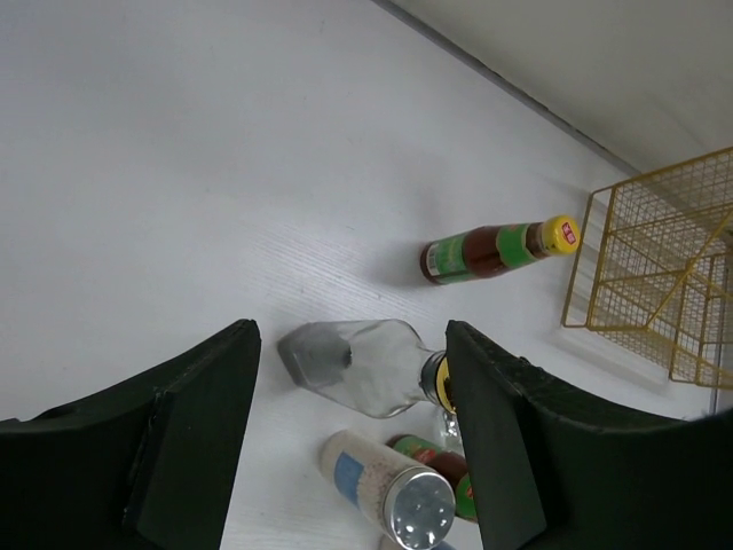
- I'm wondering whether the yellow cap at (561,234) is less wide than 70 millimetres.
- Yep.
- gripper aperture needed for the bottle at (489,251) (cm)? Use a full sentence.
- The estimated width of the bottle at (489,251) is 4.4 centimetres.
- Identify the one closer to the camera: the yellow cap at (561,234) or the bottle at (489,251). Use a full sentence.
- Of the yellow cap at (561,234) and the bottle at (489,251), nearest the camera position is the yellow cap.
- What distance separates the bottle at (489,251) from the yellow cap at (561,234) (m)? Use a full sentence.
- Measured point to point, the bottle at (489,251) and the yellow cap at (561,234) are 0.074 metres apart.
